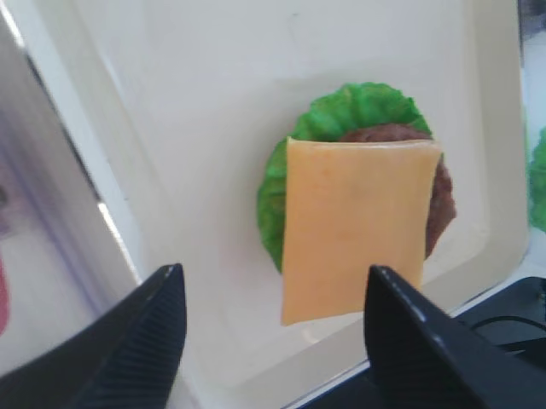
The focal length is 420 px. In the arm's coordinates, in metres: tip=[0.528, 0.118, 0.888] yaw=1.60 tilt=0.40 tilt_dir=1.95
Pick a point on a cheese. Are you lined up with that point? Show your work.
Cheese: at (354, 227)
Going straight down, the gripper lands at: (197, 195)
Gap right in the image ≈ 0.062 m
Gap up in the image ≈ -0.009 m
Image right, in the arm's axes = (cos(yaw), sin(yaw)) = (cos(1.60), sin(1.60)) = (-0.029, 1.000)
Image up, in the arm's axes = (-sin(yaw), cos(yaw)) = (-1.000, -0.029)
Move = gap right × image right + gap up × image up = 0.062 × (-0.029, 1.000) + (-0.009) × (-1.000, -0.029) = (0.007, 0.062) m
Target = tip + move = (0.528, 0.118) + (0.007, 0.062) = (0.535, 0.180) m
Distance to move = √(0.007² + 0.062²) = 0.062 m
Lined up (within 0.02 m)? 0.062 ≥ 0.02, so no
